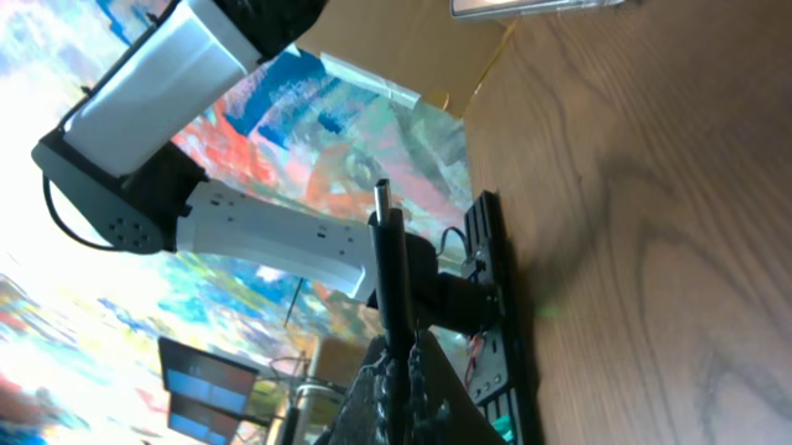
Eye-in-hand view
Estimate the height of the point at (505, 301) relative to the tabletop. around 1.6 centimetres
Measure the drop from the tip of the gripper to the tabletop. around 23.1 centimetres
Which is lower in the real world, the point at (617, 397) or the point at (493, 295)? the point at (617, 397)
